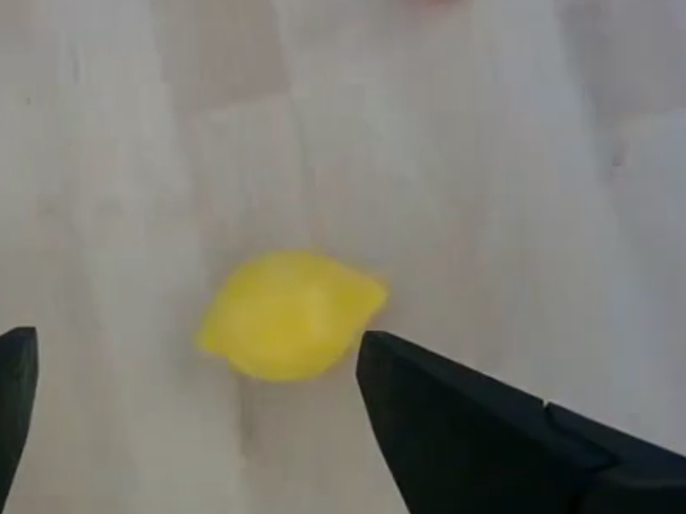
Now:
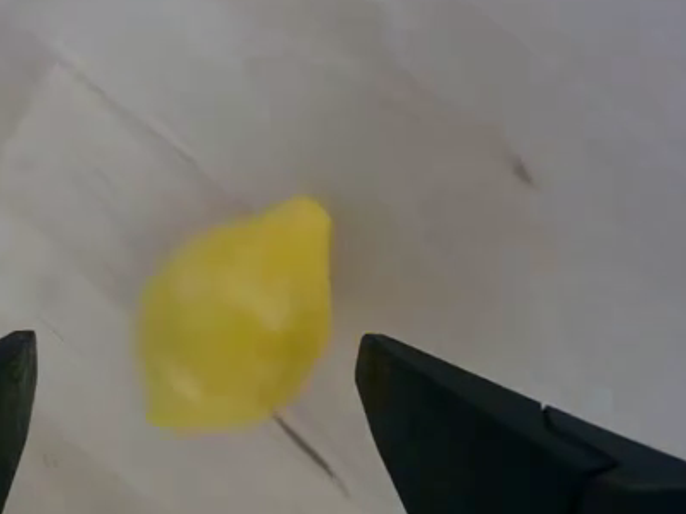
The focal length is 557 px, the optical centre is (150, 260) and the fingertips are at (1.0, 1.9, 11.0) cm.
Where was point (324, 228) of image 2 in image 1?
[380, 302]
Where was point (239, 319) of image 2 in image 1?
[299, 316]
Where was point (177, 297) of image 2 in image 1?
[257, 283]
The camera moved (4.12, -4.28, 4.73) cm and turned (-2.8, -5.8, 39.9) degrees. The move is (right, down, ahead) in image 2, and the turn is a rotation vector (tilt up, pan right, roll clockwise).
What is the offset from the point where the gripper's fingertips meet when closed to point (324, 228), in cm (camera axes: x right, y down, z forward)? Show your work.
In image 1: (380, 302)
Lens distortion: small
Corrected for the turn = (380, 302) rotated by (2.8, 5.8, -39.9) degrees = (408, 93)
Disparity in y = 93 − 228 = -135 px
Pixels from centre = 93 − 260 = -167 px
Depth = (focal length × move down − pixels from centre × move ahead) / disparity = (557 × (-4.28) − (-167) × 4.73) / (-135) = (-2383.96 − (-789.91)) / (-135) = -1594.05 / (-135) = 11.8 cm
Right of the camera = (x − centre x) × depth / focal length = (324 − 150) × 11.8 / 557 = 3.7 cm
Down from the camera = (y − centre y) × depth / focal length = (228 − 260) × 11.8 / 557 = -0.7 cm
Offset = (right, down, depth) − fingertips = (3.7, -0.7, 11.8) − (1.0, 1.9, 11.0) = (2.7, -2.6, 0.8) cm
Would closing now pinch that exact spot? no
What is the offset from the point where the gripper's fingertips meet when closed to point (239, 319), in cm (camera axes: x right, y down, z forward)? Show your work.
In image 1: (299, 316)
Lens distortion: small
Corrected for the turn = (299, 316) rotated by (2.8, 5.8, -39.9) degrees = (349, 161)
Disparity in y = 161 − 319 = -158 px
Pixels from centre = 161 − 260 = -99 px
Depth = (focal length × move down − pixels from centre × move ahead) / disparity = (557 × (-4.28) − (-99) × 4.73) / (-158) = (-2383.96 − (-468.27)) / (-158) = -1915.69 / (-158) = 12.1 cm
Right of the camera = (x − centre x) × depth / focal length = (239 − 150) × 12.1 / 557 = 1.9 cm
Down from the camera = (y − centre y) × depth / focal length = (319 − 260) × 12.1 / 557 = 1.3 cm
Offset = (right, down, depth) − fingertips = (1.9, 1.3, 12.1) − (1.0, 1.9, 11.0) = (0.9, -0.6, 1.1) cm
Would closing now pinch that exact spot? maybe
